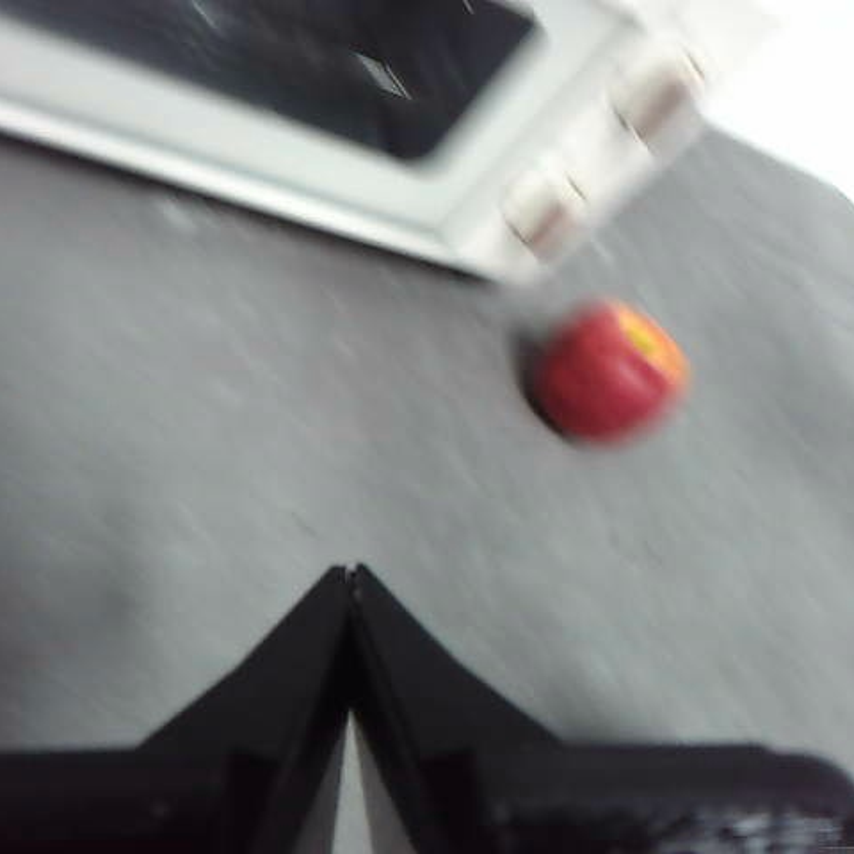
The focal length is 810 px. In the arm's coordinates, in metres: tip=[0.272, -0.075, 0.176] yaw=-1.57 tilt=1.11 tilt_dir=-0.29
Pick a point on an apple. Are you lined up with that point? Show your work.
Apple: pixel (605, 372)
Where the gripper would land if lowered vertically: (71, 841)
Gap right in the image ≈ 0.211 m
Gap up in the image ≈ 0.228 m
Image right, in the arm's axes = (cos(yaw), sin(yaw)) = (cos(-1.57), sin(-1.57)) = (0.001, -1.000)
Image up, in the arm's axes = (-sin(yaw), cos(yaw)) = (1.000, 0.001)
Move = gap right × image right + gap up × image up = 0.211 × (0.001, -1.000) + 0.228 × (1.000, 0.001) = (0.228, -0.211) m
Goal = tip + move = (0.272, -0.075) + (0.228, -0.211) = (0.500, -0.286) m
Length of the move = √(0.228² + (-0.211)²) = 0.311 m
Lined up (within 0.02 m)? 0.311 ≥ 0.02, so no
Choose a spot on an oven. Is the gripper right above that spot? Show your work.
Oven: pixel (301, 107)
Where the gripper would land if lowered vertically: (71, 841)
Gap right in the image ≈ 0.019 m
Gap up in the image ≈ 0.275 m
Image right, in the arm's axes = (cos(yaw), sin(yaw)) = (cos(-1.57), sin(-1.57)) = (0.001, -1.000)
Image up, in the arm's axes = (-sin(yaw), cos(yaw)) = (1.000, 0.001)
Move = gap right × image right + gap up × image up = 0.019 × (0.001, -1.000) + 0.275 × (1.000, 0.001) = (0.275, -0.019) m
Goal = tip + move = (0.272, -0.075) + (0.275, -0.019) = (0.547, -0.094) m
Length of the move = √(0.275² + (-0.019)²) = 0.276 m
Lined up (within 0.02 m)? 0.276 ≥ 0.02, so no
